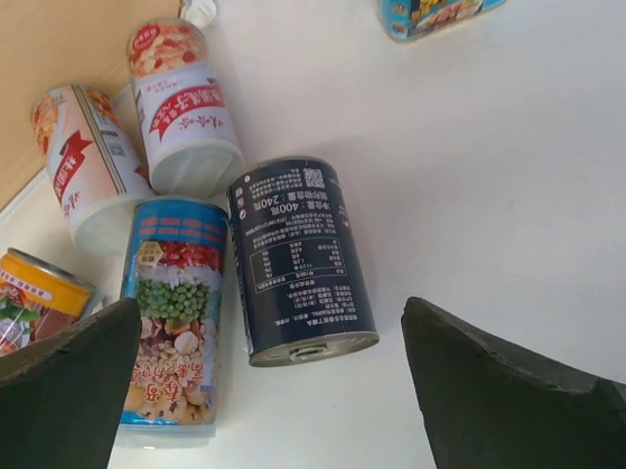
In this frame rotated by 180 degrees, is the dark can at x=300, y=260 to the left or right of the blue can at x=174, y=315? left
One statement says the blue can at x=174, y=315 is right of the image centre; another says it is left. Which should be accepted, the first or the second? the second
